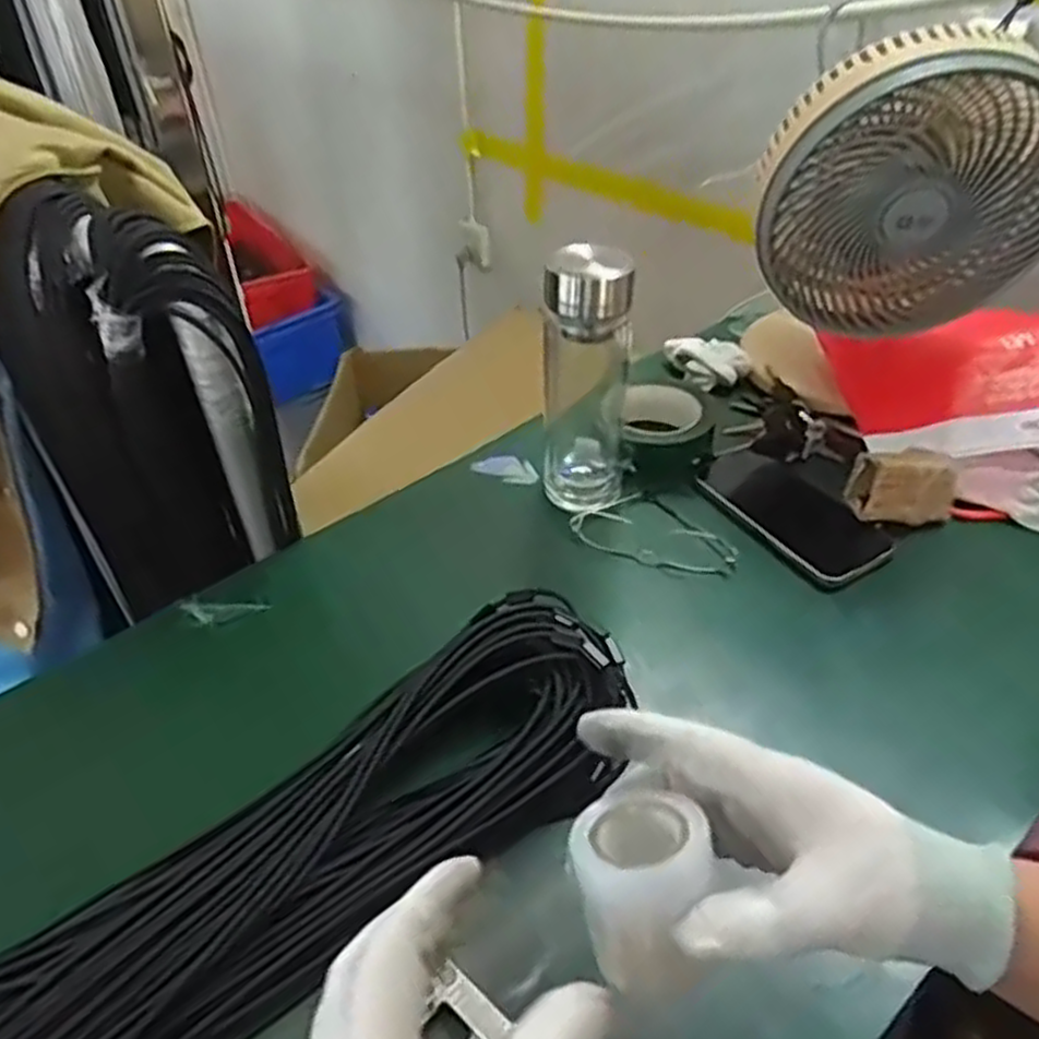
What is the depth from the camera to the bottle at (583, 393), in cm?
66.1
